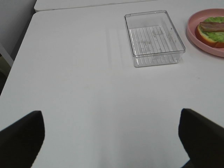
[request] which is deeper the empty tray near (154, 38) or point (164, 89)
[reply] empty tray near (154, 38)
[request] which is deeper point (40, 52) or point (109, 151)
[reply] point (40, 52)
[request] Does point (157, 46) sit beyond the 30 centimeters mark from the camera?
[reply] Yep
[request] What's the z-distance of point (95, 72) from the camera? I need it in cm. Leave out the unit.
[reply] 46.7
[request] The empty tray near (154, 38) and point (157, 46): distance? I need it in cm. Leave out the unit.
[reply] 4.0
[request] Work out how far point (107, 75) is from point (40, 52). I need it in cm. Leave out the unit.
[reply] 22.9
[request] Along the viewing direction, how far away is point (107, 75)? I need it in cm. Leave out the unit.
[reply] 45.8
